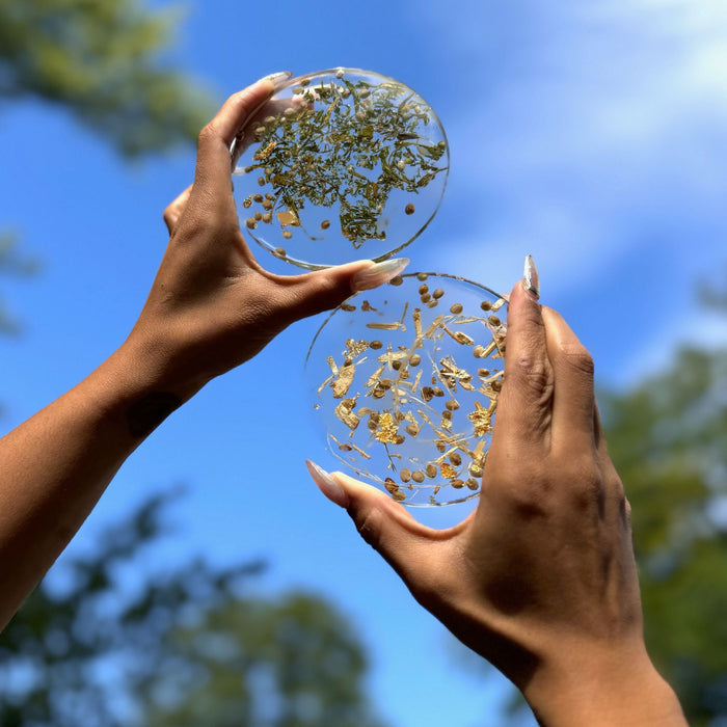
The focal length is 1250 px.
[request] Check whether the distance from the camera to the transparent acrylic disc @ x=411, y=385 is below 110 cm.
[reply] yes
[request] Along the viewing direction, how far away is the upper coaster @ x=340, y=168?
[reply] 54.0 cm
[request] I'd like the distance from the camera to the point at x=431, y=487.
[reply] 52.8 cm
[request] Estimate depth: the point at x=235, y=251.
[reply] 51.7 cm
